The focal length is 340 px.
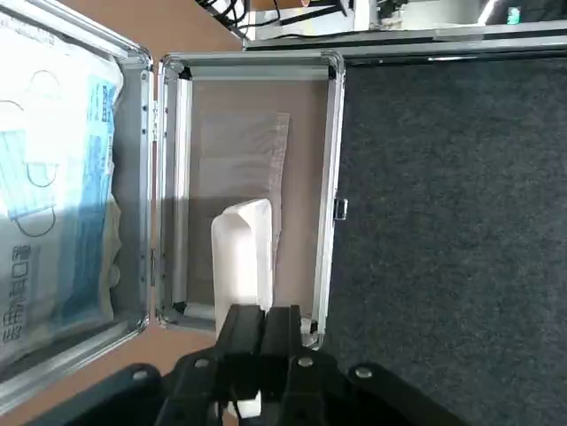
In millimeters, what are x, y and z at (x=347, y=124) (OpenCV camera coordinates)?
(138, -207, 771)

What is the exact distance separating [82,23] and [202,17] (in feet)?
1.29

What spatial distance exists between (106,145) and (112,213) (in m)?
0.06

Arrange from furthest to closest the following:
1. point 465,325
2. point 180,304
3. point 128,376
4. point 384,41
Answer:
point 465,325 → point 384,41 → point 180,304 → point 128,376

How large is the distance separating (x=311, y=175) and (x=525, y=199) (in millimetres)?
575

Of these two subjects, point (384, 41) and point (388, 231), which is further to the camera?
point (388, 231)

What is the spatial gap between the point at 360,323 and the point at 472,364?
241mm

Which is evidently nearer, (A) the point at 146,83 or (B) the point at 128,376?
(B) the point at 128,376

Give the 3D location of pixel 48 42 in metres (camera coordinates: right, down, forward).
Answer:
(-0.159, -0.116, 0.227)

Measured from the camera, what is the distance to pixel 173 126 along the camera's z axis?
0.32 m

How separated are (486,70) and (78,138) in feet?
2.41

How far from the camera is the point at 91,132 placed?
0.26m

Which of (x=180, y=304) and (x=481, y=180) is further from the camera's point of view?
(x=481, y=180)

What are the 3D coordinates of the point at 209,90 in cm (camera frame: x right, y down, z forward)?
(-7.3, -11.9, 32.5)

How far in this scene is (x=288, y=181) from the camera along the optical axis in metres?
0.31

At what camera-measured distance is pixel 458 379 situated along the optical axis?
0.72 metres

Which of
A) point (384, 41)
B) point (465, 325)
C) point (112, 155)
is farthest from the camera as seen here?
point (465, 325)

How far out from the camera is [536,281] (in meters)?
0.67

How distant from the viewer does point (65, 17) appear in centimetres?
22.4

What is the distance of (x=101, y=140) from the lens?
0.27 metres

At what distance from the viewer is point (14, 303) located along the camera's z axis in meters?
0.24

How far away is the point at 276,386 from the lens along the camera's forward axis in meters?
0.11

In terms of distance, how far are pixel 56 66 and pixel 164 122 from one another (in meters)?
0.09
